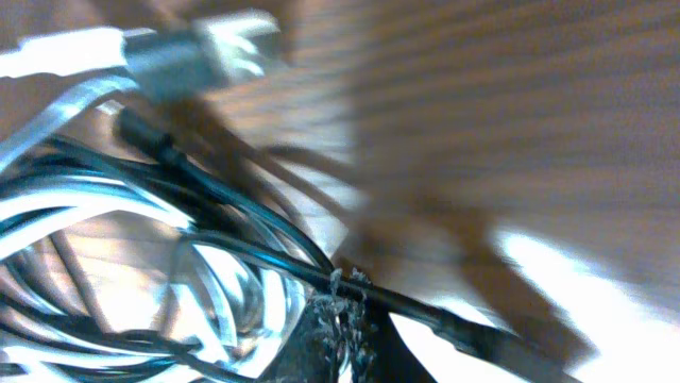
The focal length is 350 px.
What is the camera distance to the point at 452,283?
8.5 cm

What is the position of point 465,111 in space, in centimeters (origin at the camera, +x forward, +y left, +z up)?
(6.8, -2.6, 1.6)

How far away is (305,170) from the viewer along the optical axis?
0.282ft

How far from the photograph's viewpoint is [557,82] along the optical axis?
0.061 meters

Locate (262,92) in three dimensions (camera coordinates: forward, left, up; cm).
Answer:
(8.1, 1.7, 2.3)

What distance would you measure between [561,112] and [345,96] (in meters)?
0.042

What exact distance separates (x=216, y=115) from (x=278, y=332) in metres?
0.071

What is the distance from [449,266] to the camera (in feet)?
0.274

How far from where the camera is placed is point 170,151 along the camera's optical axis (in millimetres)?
101

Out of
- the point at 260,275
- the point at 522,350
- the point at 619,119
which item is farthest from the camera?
the point at 260,275

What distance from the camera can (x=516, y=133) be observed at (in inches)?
2.62

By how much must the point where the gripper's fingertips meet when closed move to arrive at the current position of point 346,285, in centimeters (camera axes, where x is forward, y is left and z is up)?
(-0.5, -0.3, 1.0)

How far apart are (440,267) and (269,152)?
0.051 metres

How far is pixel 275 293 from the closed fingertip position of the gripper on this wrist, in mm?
22

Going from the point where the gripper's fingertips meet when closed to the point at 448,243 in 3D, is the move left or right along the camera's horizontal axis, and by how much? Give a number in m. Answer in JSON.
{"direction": "right", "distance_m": 0.027}

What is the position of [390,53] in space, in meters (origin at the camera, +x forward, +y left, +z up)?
(0.068, -0.011, 0.027)

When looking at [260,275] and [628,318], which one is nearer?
[628,318]

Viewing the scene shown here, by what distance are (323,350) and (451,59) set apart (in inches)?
2.32

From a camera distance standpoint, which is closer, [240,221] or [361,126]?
[361,126]

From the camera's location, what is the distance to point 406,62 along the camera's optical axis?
0.223ft

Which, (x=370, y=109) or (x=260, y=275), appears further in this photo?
(x=260, y=275)

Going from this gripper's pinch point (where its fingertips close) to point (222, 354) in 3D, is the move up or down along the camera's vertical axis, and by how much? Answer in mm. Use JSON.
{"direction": "down", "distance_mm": 26}

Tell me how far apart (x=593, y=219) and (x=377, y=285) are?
0.168 ft

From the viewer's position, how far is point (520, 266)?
7.7 cm

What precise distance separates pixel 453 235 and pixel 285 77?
0.053 m

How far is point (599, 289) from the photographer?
0.240ft

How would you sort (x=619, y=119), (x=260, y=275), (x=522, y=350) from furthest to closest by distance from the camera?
(x=260, y=275) → (x=522, y=350) → (x=619, y=119)
